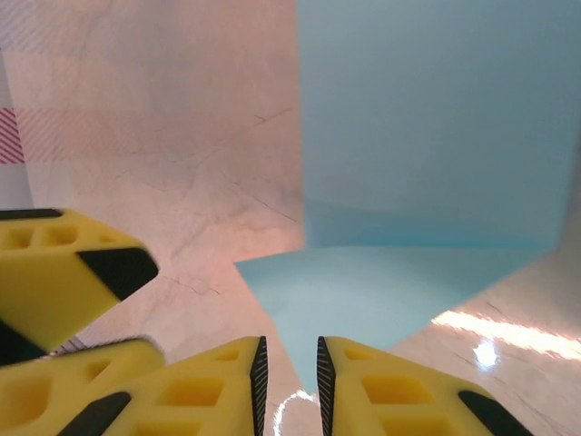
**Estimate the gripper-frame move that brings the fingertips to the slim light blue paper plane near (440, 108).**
right 49 millimeters / up 54 millimeters / forward 52 millimeters

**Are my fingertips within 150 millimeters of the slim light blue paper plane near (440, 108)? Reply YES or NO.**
YES

